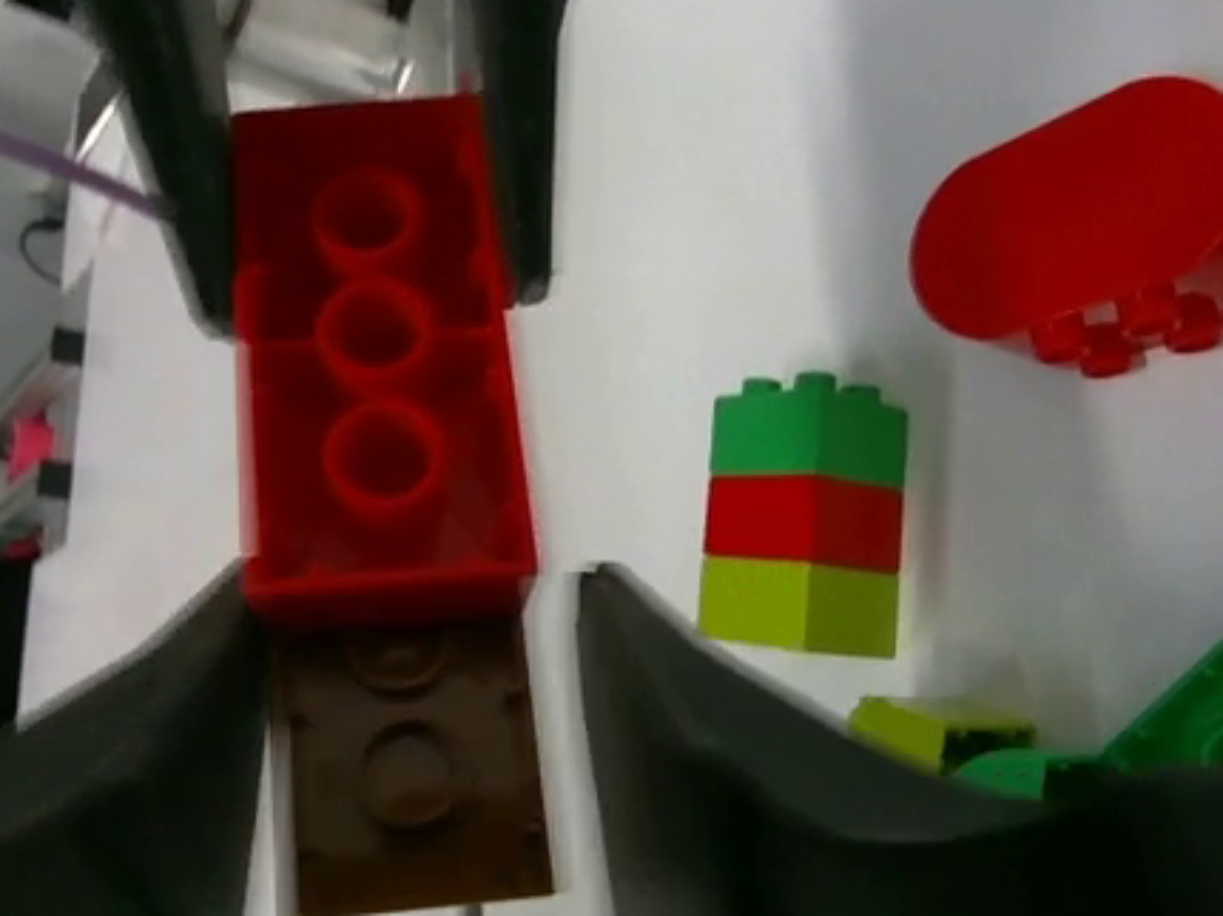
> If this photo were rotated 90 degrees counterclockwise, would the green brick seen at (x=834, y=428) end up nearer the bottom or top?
Top.
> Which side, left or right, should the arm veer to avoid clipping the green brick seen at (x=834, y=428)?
Left.
